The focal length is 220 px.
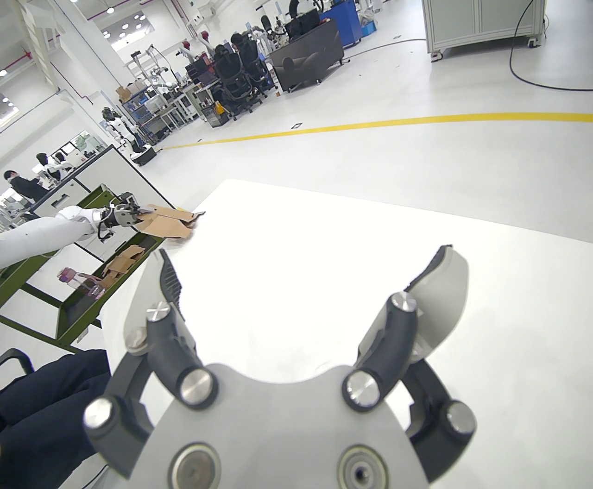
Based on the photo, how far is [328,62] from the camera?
355.6 cm

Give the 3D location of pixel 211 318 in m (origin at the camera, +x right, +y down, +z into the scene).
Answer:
(-0.149, 0.172, 0.425)

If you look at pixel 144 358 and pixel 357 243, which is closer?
pixel 144 358

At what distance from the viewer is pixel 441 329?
71 mm

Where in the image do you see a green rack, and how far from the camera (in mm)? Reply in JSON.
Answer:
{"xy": [74, 314], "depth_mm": 868}

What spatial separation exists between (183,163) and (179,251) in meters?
3.329

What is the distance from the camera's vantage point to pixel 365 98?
2357mm

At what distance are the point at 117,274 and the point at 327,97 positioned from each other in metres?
3.031

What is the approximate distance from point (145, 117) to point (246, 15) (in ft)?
11.034

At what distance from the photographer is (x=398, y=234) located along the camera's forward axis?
0.360 meters

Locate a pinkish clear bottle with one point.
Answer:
(76, 279)

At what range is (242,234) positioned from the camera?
1.818 ft

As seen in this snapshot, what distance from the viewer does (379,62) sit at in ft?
9.837

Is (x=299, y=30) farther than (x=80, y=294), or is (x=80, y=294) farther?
(x=299, y=30)

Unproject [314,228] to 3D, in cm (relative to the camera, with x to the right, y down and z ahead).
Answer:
(5.3, -0.5, 45.8)

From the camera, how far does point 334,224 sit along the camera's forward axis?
1.443 ft

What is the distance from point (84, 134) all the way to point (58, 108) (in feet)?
2.779

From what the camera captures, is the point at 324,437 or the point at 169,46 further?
the point at 169,46

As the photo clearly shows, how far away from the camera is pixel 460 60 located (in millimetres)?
2032
